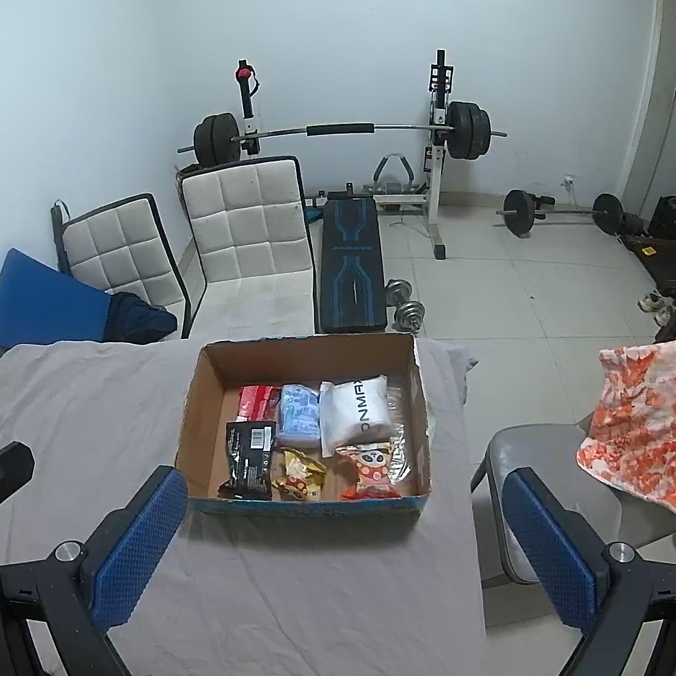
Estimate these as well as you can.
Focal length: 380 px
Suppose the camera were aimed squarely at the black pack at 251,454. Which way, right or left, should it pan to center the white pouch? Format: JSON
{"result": "right"}
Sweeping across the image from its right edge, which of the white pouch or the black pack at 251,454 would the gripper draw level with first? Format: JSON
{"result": "the white pouch"}
